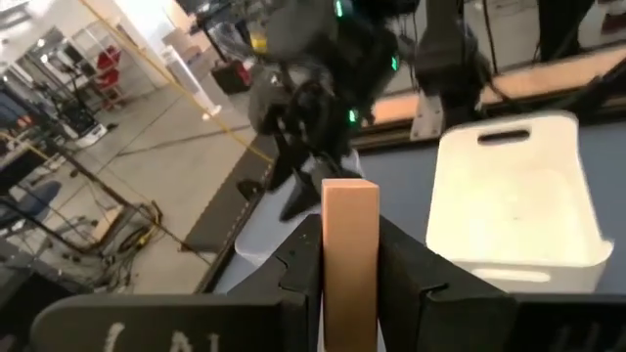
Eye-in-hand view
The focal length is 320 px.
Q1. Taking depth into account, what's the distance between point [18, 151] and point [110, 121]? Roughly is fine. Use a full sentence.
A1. The segment joining point [18, 151] and point [110, 121] has a length of 13 feet.

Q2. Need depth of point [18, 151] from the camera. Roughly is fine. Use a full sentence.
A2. Along the camera's viewing axis, point [18, 151] is 7 feet out.

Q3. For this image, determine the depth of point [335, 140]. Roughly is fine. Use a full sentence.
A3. From where the picture was taken, point [335, 140] is about 1 foot away.

